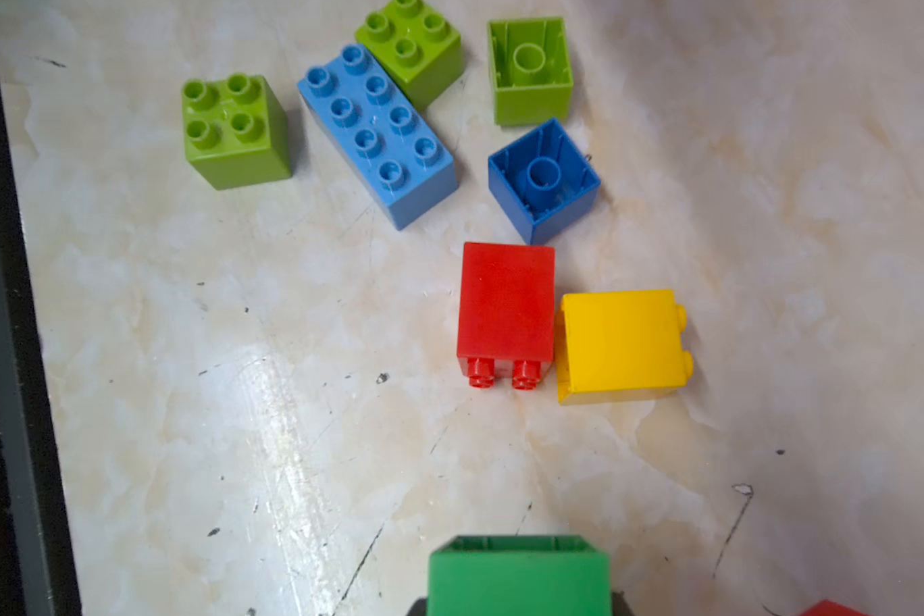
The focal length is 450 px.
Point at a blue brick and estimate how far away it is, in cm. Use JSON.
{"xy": [363, 111], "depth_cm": 17.8}
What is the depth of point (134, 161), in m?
0.190
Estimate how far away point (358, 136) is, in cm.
17.3
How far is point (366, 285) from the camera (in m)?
0.184
